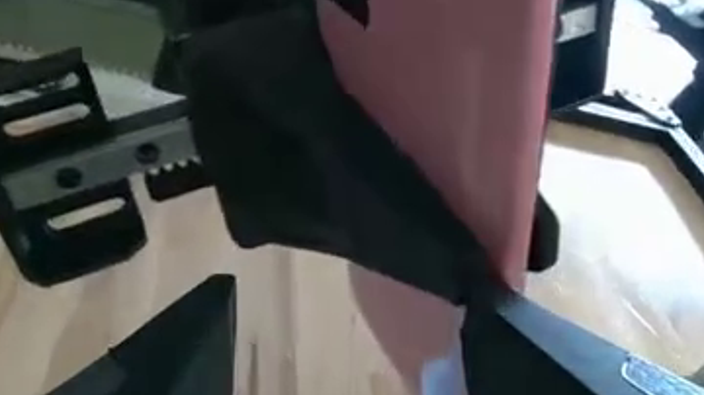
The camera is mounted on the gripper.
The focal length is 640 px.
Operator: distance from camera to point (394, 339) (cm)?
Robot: 14.8 centimeters.
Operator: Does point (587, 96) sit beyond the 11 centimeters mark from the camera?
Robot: Yes.
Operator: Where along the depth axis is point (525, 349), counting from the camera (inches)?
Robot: 3.2 inches.
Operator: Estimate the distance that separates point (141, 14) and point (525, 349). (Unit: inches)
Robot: 21.9 inches.
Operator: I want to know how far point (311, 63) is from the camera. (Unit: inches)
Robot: 5.3 inches.
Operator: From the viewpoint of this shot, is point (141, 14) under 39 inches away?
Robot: Yes.
